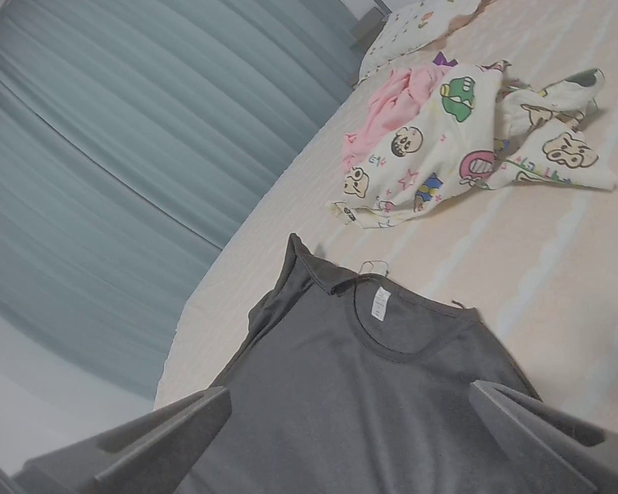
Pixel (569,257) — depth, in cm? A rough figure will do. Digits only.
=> 13
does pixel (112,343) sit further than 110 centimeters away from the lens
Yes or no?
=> Yes.
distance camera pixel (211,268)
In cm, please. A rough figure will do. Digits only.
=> 136
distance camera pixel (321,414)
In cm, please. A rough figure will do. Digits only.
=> 23
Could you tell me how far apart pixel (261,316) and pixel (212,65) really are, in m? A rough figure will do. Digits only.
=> 1.53
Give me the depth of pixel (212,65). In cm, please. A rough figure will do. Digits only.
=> 130
